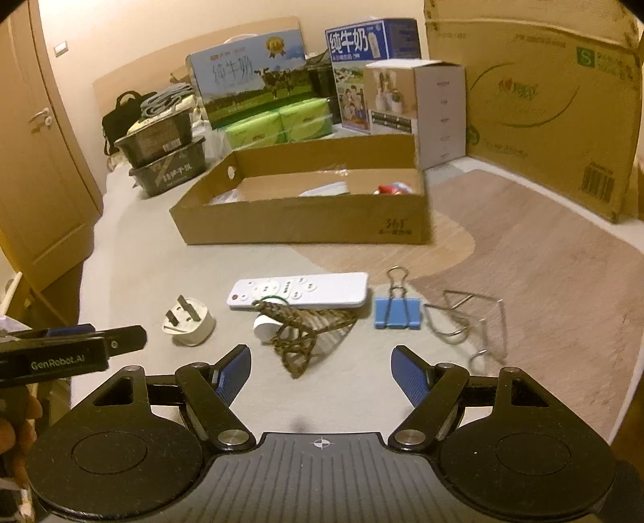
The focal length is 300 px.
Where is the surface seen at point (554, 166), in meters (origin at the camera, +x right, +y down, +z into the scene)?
(0.372, -0.179, 0.351)

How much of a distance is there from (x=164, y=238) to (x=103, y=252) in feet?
0.58

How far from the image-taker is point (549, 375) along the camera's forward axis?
0.19 metres

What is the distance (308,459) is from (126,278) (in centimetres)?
45.9

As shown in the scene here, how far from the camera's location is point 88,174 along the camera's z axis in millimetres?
1311

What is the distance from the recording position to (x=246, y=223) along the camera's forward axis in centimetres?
36.7

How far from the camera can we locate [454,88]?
0.41 m

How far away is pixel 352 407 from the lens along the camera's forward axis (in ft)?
0.70

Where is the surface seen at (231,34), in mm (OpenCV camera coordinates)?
(-536, -1441, 1287)

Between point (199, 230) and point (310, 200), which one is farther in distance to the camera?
point (199, 230)

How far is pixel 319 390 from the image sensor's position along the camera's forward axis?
0.749 feet

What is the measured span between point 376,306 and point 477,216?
216mm

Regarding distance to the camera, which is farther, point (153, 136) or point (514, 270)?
point (153, 136)

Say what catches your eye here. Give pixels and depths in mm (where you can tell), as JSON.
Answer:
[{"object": "shallow open cardboard box", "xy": [306, 225], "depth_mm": 350}, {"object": "bent wire holder", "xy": [469, 319]}, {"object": "white plug", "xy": [189, 320], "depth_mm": 285}, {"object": "green label", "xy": [266, 325], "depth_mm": 254}, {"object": "big carton", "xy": [535, 100], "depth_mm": 315}, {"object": "white remote", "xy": [299, 290], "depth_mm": 291}]

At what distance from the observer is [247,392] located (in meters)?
0.23

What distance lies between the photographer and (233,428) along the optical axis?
0.06m

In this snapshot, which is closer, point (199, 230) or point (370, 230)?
point (370, 230)

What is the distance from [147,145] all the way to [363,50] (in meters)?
0.53
